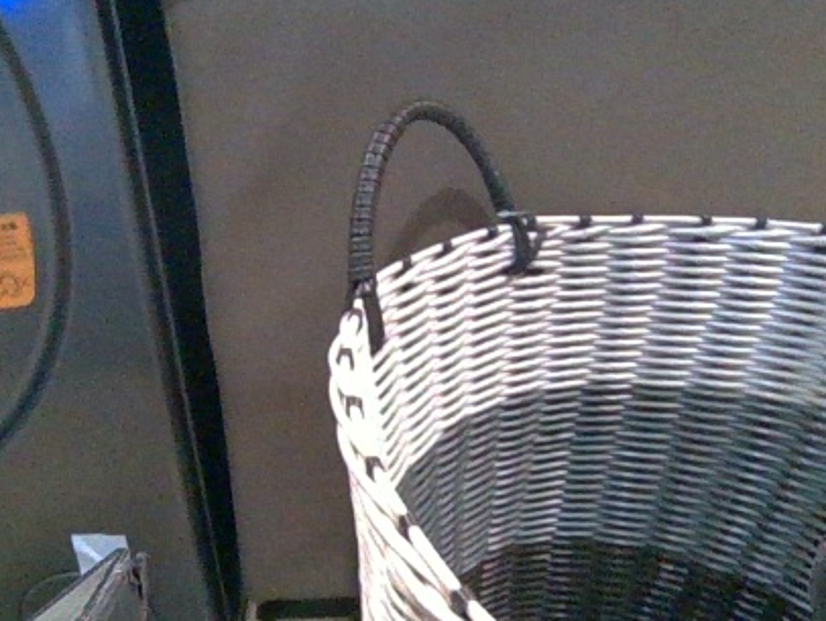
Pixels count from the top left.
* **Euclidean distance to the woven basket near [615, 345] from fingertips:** 34 cm
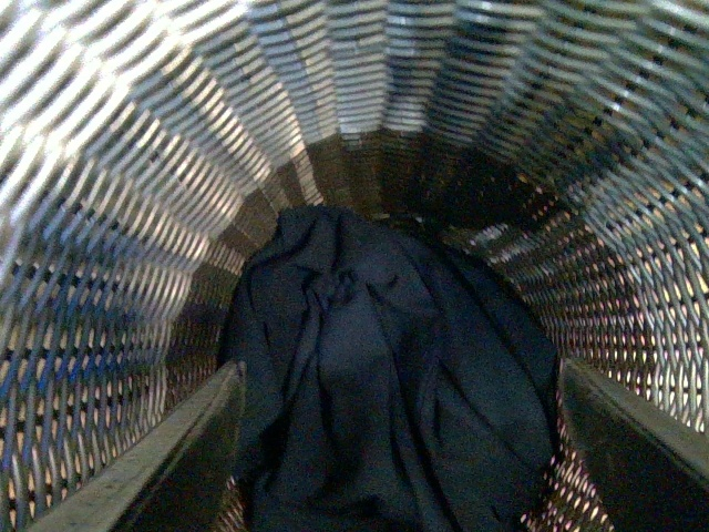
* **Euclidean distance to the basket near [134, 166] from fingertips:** 19 cm
